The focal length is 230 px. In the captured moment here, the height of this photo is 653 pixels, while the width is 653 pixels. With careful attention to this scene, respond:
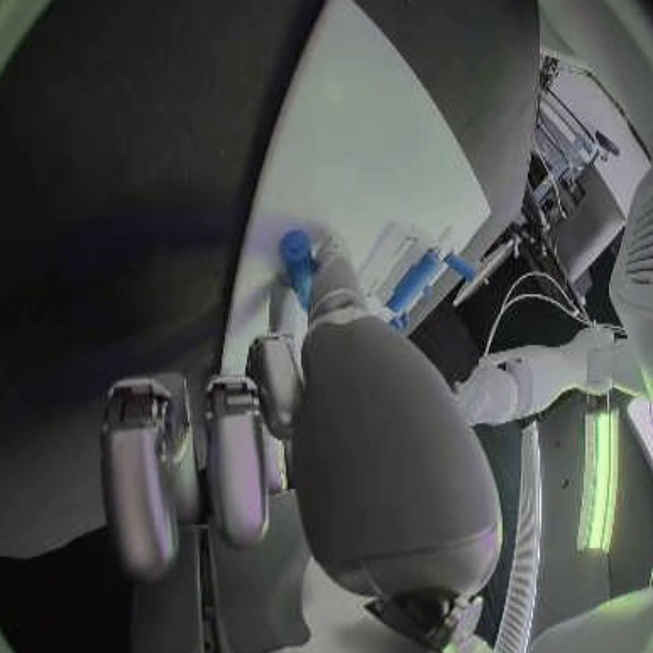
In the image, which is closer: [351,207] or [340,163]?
[340,163]

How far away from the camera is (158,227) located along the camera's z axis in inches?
2.52

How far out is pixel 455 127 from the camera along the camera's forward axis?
118mm

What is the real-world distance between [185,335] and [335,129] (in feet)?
0.350

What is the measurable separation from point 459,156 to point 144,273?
20.7 centimetres

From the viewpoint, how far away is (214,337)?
12.6 cm

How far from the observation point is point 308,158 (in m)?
0.083

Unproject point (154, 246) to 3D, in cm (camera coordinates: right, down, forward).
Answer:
(-6.2, -2.5, 6.7)

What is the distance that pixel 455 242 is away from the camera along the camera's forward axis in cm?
29.6

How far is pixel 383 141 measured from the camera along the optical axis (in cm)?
9.7

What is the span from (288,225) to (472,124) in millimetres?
150

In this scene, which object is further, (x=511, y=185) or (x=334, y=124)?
(x=511, y=185)

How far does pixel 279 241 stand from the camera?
107 millimetres

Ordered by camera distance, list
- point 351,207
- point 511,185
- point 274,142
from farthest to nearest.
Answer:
point 511,185 > point 351,207 > point 274,142

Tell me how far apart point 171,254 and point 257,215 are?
0.120ft

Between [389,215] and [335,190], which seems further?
[389,215]

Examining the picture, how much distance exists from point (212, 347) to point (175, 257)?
0.212 ft

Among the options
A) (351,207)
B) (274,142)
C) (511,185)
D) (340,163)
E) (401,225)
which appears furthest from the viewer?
(511,185)

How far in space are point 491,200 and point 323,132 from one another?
1.092 ft

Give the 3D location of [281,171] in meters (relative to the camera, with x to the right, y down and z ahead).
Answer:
(-0.017, -0.048, 0.080)

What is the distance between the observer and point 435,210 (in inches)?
7.32

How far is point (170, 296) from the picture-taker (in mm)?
86

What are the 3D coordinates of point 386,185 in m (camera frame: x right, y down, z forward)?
(0.035, -0.067, 0.124)
